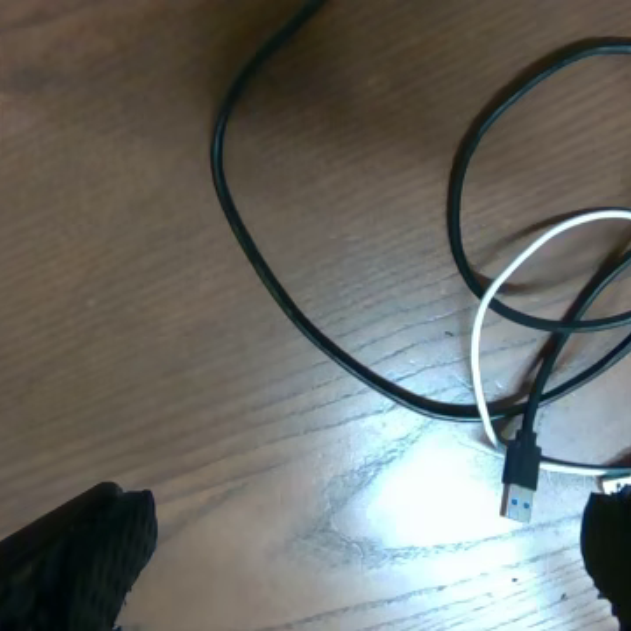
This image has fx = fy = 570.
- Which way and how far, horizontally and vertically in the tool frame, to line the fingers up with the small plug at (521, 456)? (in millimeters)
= 59 to the right, 76 down
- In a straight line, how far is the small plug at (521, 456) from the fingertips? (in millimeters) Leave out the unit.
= 143
